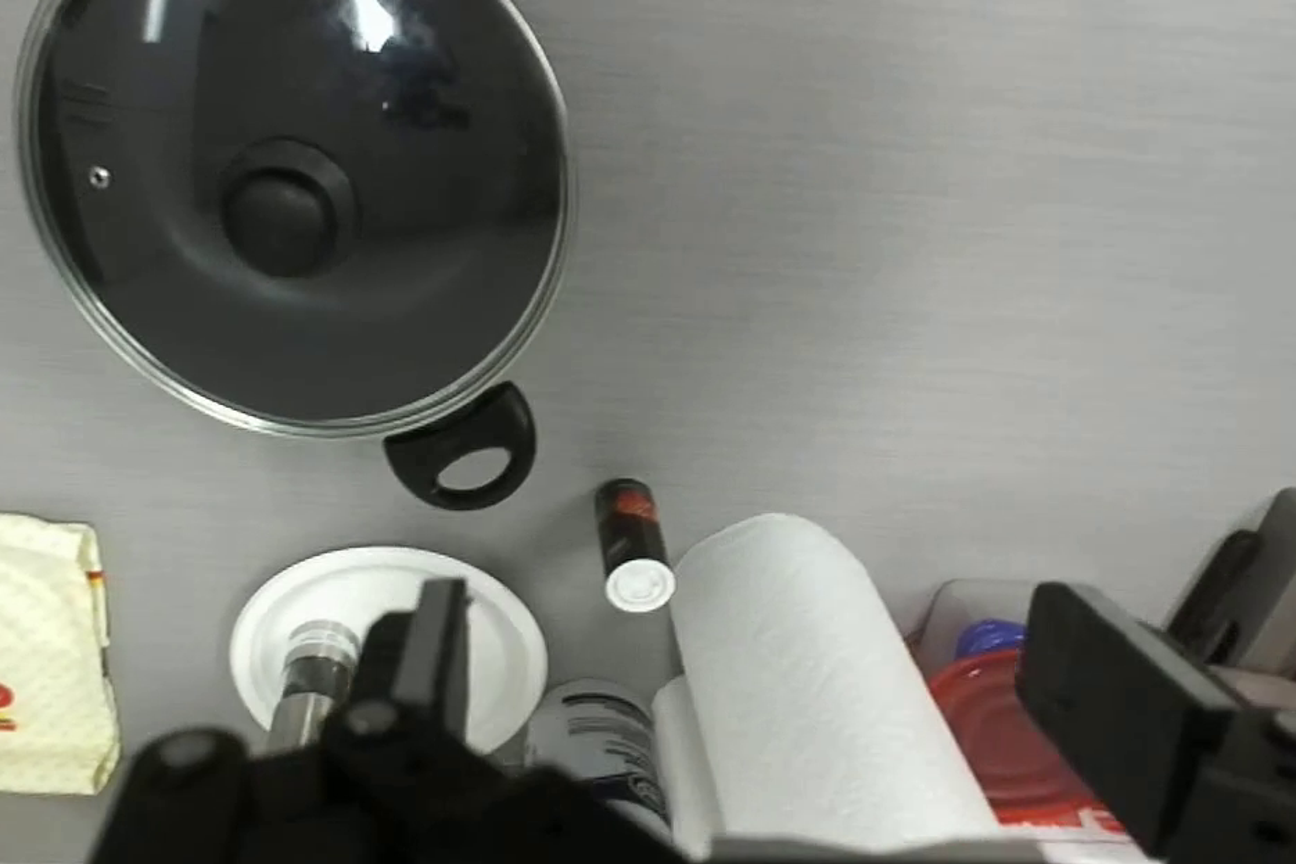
1. Is the black knob closer to the image's left edge than to its right edge?
yes
2. Suppose the black knob gets bumped leftward in the photo. Does that move it toward the centre?
no
